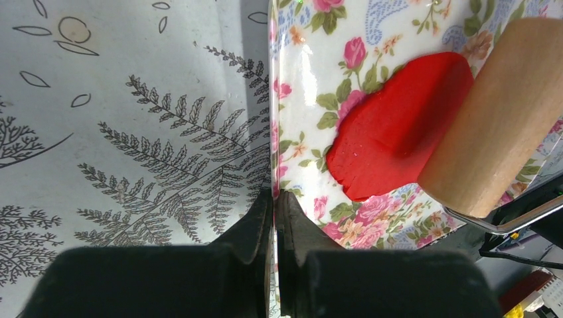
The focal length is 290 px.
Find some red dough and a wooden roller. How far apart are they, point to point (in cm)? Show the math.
Red dough: pixel (394, 127), depth ≈ 16.4 cm
Wooden roller: pixel (510, 110), depth ≈ 13.6 cm
Difference in the image plane ≈ 4.6 cm
Depth difference = 16.4 − 13.6 = 2.8 cm
Total distance = √(difference in the image plane² + depth difference²) = √(4.6² + 2.8²) = 5.4 cm
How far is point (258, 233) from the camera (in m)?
0.09
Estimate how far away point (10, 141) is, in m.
0.09
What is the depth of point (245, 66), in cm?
11.2
